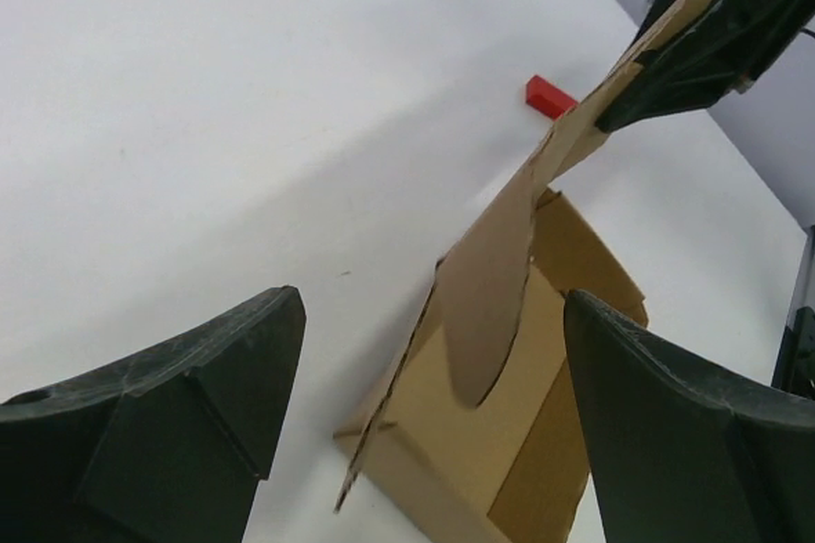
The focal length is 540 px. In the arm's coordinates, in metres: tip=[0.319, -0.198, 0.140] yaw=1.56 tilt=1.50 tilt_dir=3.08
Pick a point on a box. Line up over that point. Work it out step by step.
Box: at (470, 446)
Spot straight below the gripper: (281, 412)
Error right in the picture ~ 0.103 m
Error up in the picture ~ -0.001 m
Picture right, in the arm's axes = (cos(yaw), sin(yaw)) = (cos(1.56), sin(1.56)) = (0.011, 1.000)
Picture up, in the arm's axes = (-sin(yaw), cos(yaw)) = (-1.000, 0.011)
Move = error right * picture right + error up * picture up = 0.103 * (0.011, 1.000) + (-0.001) * (-1.000, 0.011) = (0.002, 0.103) m
New position = tip + move = (0.319, -0.198) + (0.002, 0.103) = (0.321, -0.095) m
Length of the move = sqrt(0.002**2 + 0.103**2) = 0.103 m
Already lined up (within 0.02 m)? 0.103 >= 0.02, so no
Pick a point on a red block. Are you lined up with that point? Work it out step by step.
Red block: at (550, 96)
Spot straight below the gripper: (281, 412)
Error right in the picture ~ 0.180 m
Error up in the picture ~ 0.301 m
Picture right, in the arm's axes = (cos(yaw), sin(yaw)) = (cos(1.56), sin(1.56)) = (0.011, 1.000)
Picture up, in the arm's axes = (-sin(yaw), cos(yaw)) = (-1.000, 0.011)
Move = error right * picture right + error up * picture up = 0.180 * (0.011, 1.000) + 0.301 * (-1.000, 0.011) = (-0.299, 0.183) m
New position = tip + move = (0.319, -0.198) + (-0.299, 0.183) = (0.020, -0.015) m
Length of the move = sqrt((-0.299)**2 + 0.183**2) = 0.351 m
Lined up (within 0.02 m)? 0.351 >= 0.02, so no
